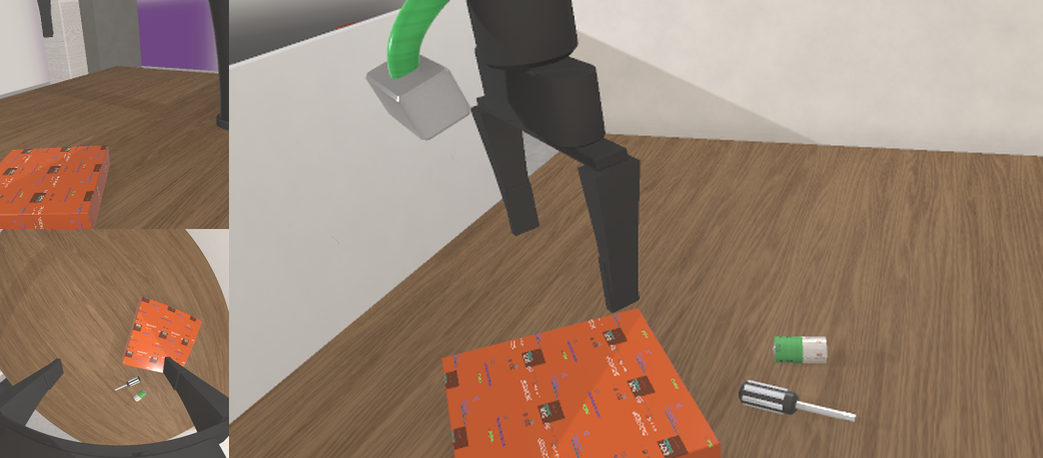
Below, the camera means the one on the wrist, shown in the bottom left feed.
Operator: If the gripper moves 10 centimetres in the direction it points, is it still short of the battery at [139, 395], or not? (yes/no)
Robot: yes
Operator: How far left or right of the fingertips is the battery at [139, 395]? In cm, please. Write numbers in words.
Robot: right nine centimetres
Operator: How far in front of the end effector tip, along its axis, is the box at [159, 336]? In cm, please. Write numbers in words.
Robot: twenty-two centimetres
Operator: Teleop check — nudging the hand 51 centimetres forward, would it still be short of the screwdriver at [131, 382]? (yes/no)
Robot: no
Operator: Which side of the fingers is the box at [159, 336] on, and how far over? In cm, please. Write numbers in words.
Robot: right twelve centimetres
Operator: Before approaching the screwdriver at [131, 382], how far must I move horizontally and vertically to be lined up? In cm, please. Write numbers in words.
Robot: right five centimetres and down nineteen centimetres
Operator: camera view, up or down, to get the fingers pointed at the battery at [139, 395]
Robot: down
